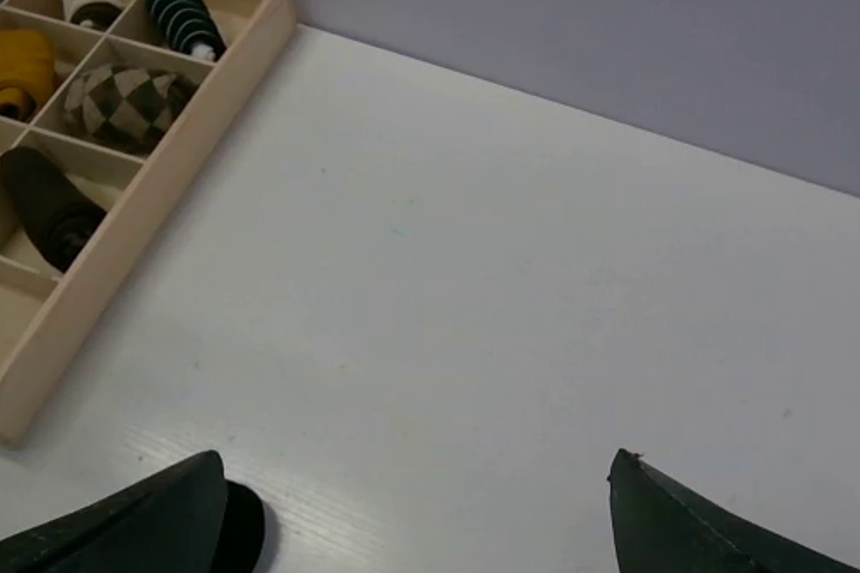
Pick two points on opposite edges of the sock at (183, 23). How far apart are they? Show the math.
Actual span ≈ 4.2 cm
Edge pixels: (163, 34), (207, 12)
Span in pixels = √((207 - 163)² + (34 - 12)²) = 49 px
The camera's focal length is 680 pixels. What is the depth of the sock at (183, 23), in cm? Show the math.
Depth = focal length · actual span / span in pixels = 680 · 4.2 / 49 = 58.3 cm
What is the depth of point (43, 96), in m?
0.547
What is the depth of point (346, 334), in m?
0.490
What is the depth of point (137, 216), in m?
0.502
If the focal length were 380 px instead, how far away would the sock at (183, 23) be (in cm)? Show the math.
Depth = focal length · actual span / span in pixels = 380 · 4.2 / 49 = 32.6 cm
